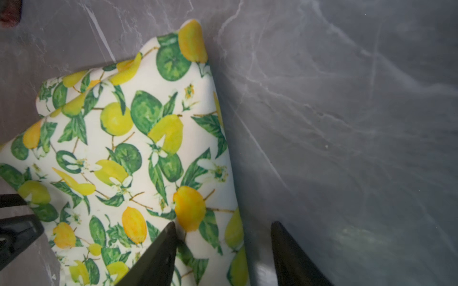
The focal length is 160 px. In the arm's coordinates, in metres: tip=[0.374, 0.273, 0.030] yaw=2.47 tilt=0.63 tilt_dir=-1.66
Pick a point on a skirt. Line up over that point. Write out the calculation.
Skirt: at (138, 153)
Where the gripper would land: (221, 230)
Offset right in the picture ≈ -0.049 m
Offset up in the picture ≈ 0.043 m
Picture right, in the arm's axes = (cos(yaw), sin(yaw)) = (cos(2.47), sin(2.47)) = (-0.783, 0.622)
Picture up, in the arm's axes = (-sin(yaw), cos(yaw)) = (-0.622, -0.783)
Move = offset right · picture right + offset up · picture up = -0.049 · (-0.783, 0.622) + 0.043 · (-0.622, -0.783) = (0.012, -0.064) m
Goal = tip + move = (0.374, 0.273) + (0.012, -0.064) = (0.386, 0.209) m
Distance to move = √(0.012² + (-0.064)²) = 0.065 m
Lined up already (within 0.02 m)? 0.065 ≥ 0.02, so no
